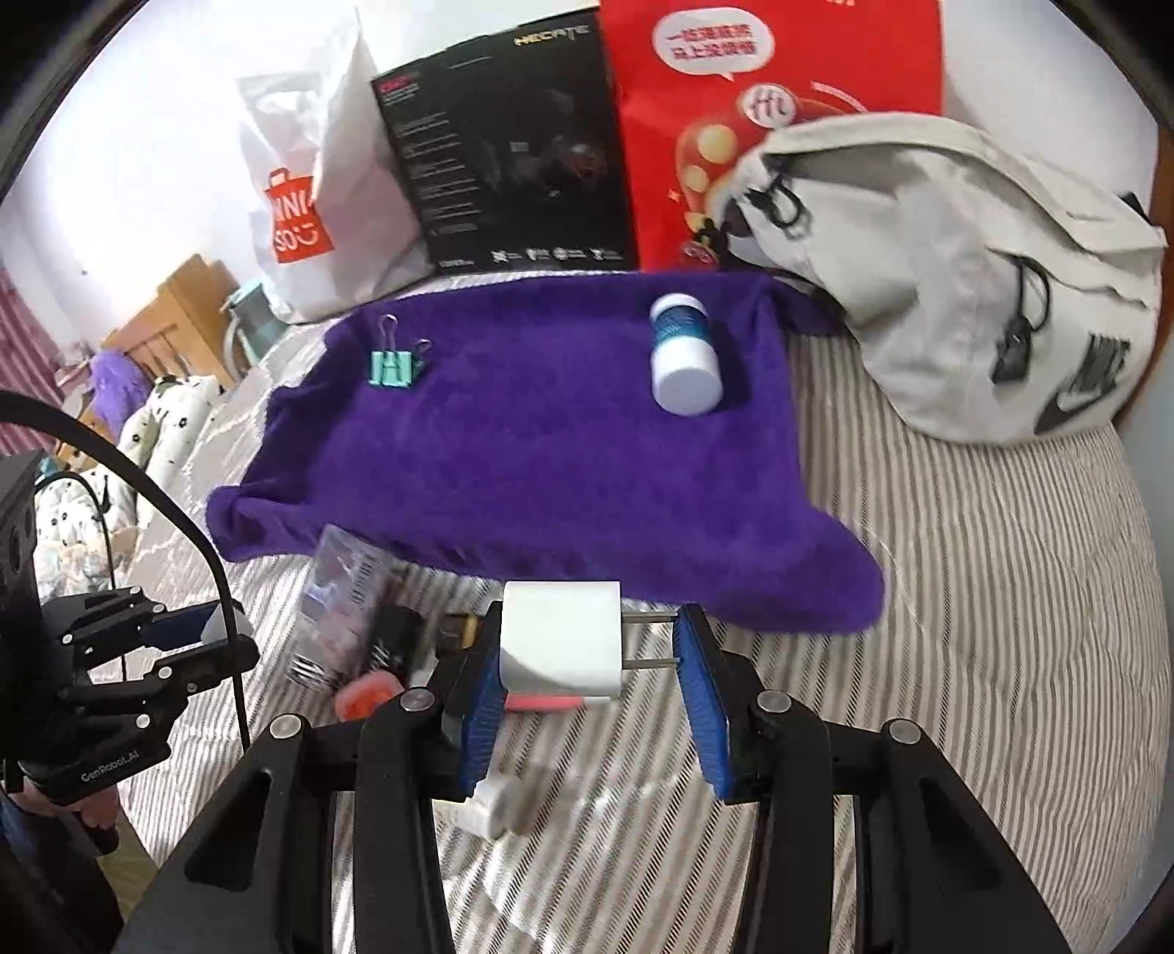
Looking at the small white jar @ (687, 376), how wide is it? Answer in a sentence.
I'd say 3.4 cm.
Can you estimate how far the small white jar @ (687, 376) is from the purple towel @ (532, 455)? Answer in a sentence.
I get 9.3 cm.
